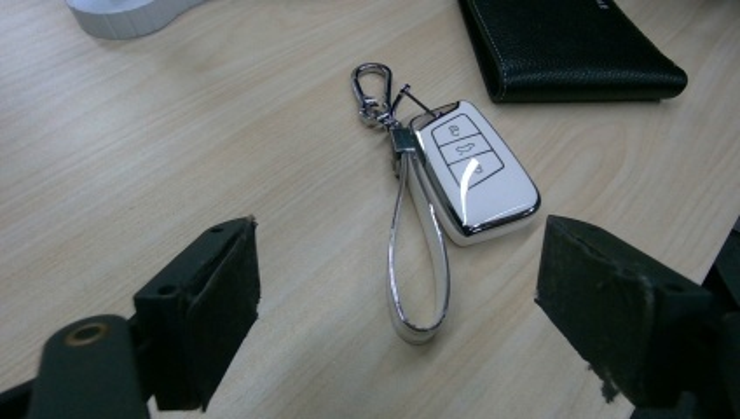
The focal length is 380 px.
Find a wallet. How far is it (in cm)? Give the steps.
Position in the image: (564, 51)
Endpoints: (475, 51), (658, 51)
Span in pixels = 658 - 475 = 183 px
Physical span ≈ 9.4 cm
Distance from the camera = focal length × physical span / span in pixels = 380 × 9.4 / 183 = 19.5 cm
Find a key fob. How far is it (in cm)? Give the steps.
Position in the image: (477, 178)
Endpoints: (429, 189), (510, 152)
Span in pixels = √((510 - 429)² + (189 - 152)²) = 89 px
Physical span ≈ 3.8 cm
Distance from the camera = focal length × physical span / span in pixels = 380 × 3.8 / 89 = 16.2 cm
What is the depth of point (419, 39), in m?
0.223
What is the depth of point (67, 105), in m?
0.186
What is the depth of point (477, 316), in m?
0.134
